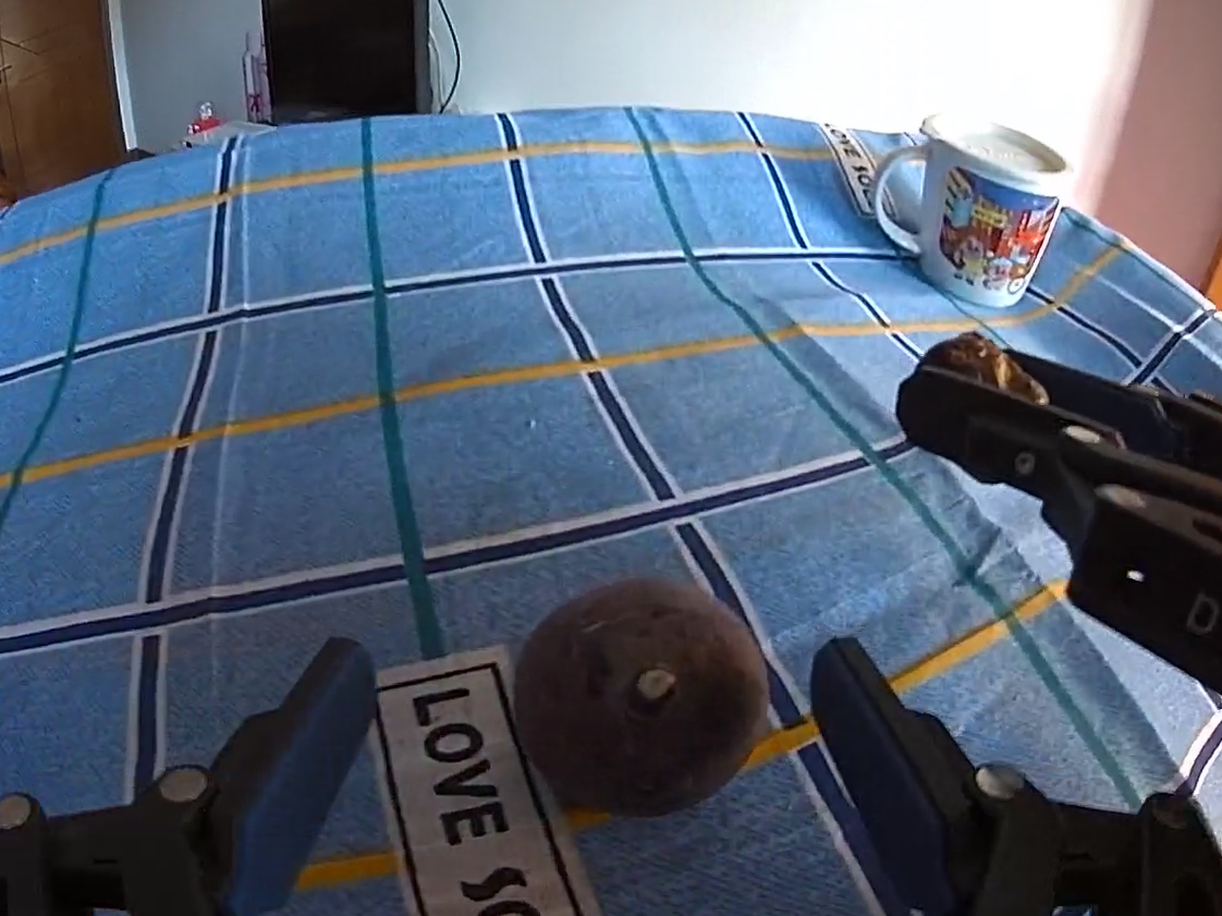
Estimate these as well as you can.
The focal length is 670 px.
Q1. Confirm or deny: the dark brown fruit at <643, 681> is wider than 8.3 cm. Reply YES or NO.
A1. NO

